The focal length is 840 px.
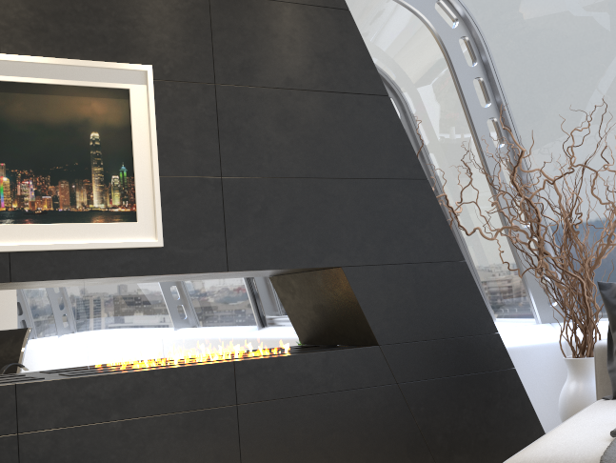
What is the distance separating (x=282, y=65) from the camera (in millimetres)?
4088

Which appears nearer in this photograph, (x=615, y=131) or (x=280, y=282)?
(x=280, y=282)

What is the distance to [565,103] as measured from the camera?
228 inches

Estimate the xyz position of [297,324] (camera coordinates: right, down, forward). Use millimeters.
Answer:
(-56, 484, 4403)

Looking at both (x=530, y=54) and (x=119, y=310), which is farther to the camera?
(x=530, y=54)

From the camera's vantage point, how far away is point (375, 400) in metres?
4.15

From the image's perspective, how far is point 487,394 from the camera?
4.53 meters

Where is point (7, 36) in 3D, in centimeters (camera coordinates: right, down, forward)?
(-124, -80, 341)

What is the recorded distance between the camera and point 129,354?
12.2 feet

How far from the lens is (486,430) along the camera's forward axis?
4.50 metres

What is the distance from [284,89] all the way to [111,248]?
1.18 meters

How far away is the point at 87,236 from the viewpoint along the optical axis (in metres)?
3.47

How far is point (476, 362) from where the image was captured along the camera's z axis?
14.8ft

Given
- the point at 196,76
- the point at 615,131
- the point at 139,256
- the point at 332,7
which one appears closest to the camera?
the point at 139,256

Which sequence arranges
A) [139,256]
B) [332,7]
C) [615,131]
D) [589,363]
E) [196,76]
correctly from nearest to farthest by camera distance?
[139,256] < [196,76] < [332,7] < [589,363] < [615,131]

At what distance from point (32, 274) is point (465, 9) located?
3805 millimetres

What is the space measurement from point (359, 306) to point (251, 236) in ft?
2.22

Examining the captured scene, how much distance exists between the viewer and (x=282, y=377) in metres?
3.90

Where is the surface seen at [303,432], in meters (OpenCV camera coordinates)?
(-0.02, 0.93, 3.92)

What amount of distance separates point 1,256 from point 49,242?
20cm

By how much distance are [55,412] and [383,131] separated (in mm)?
2131

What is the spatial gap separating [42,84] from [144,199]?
639mm

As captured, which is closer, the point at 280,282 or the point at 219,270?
the point at 219,270
